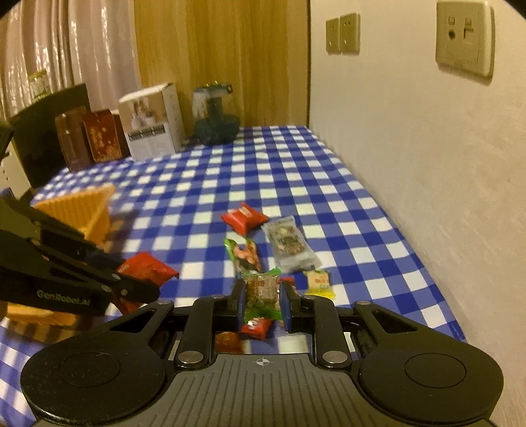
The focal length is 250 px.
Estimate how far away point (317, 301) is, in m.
0.089
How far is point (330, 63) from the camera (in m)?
0.481
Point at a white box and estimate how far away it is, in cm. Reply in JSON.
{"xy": [150, 111], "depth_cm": 52.2}
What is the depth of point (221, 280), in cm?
28.5
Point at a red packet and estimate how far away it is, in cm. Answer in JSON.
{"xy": [245, 218], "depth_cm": 33.7}
